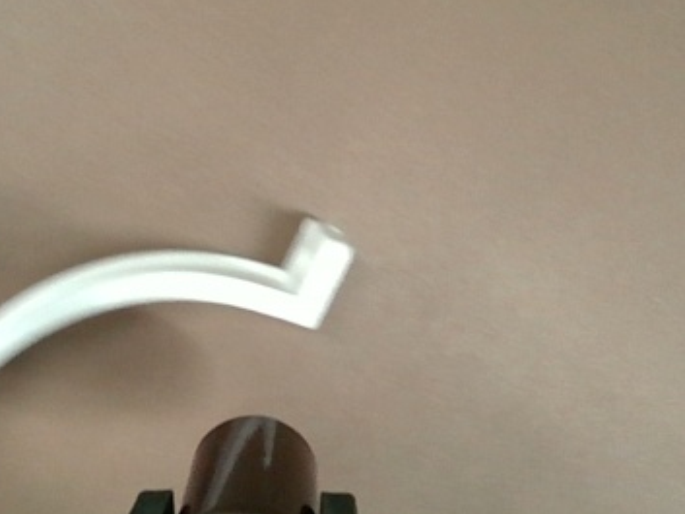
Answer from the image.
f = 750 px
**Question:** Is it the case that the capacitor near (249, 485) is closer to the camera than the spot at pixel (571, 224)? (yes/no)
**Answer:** yes

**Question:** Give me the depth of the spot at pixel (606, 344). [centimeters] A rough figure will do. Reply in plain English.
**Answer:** Looks like 26cm.

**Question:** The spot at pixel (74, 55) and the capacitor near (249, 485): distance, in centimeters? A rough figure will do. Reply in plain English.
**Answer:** 12cm

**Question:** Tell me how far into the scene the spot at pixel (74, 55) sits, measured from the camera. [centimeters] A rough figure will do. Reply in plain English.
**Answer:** Looks like 20cm.

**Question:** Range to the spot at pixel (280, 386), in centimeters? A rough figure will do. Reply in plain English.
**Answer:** It's 23cm away.

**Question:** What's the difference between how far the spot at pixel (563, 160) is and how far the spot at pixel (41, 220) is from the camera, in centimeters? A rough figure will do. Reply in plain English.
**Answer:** By about 4cm.

